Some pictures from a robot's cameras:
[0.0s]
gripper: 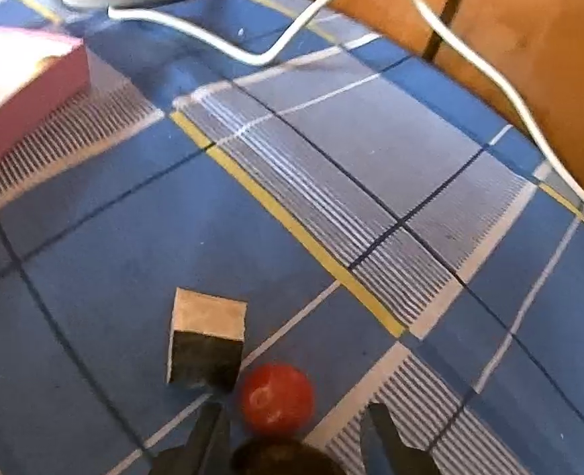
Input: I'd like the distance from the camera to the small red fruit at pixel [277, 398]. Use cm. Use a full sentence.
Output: The distance between the lens and the small red fruit at pixel [277, 398] is 12.3 centimetres.
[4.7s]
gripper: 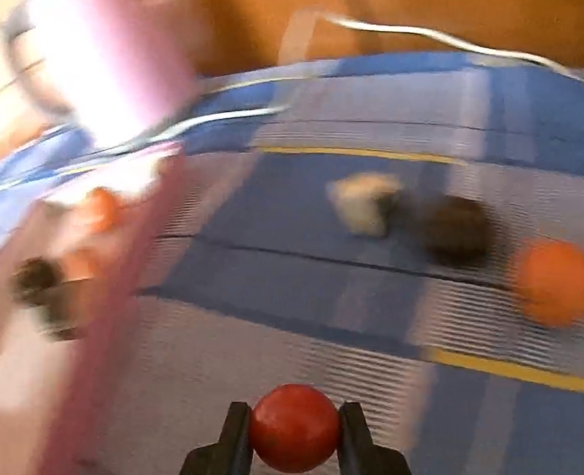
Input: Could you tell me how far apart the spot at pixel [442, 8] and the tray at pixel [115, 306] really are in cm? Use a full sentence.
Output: A straight line from the spot at pixel [442, 8] to the tray at pixel [115, 306] would be 44.0 centimetres long.
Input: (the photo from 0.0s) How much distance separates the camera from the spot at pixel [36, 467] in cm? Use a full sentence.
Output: By my estimate, the spot at pixel [36, 467] is 10.7 centimetres from the camera.
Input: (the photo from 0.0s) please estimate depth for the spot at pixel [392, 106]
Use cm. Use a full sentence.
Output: The depth of the spot at pixel [392, 106] is 26.5 centimetres.
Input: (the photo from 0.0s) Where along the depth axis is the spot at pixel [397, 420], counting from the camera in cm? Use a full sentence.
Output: The spot at pixel [397, 420] lies at roughly 14.6 centimetres from the camera.
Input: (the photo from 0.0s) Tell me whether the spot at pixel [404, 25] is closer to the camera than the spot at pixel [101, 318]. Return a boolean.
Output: false
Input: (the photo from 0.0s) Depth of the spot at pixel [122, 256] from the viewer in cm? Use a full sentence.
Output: The camera depth at the spot at pixel [122, 256] is 16.3 centimetres.
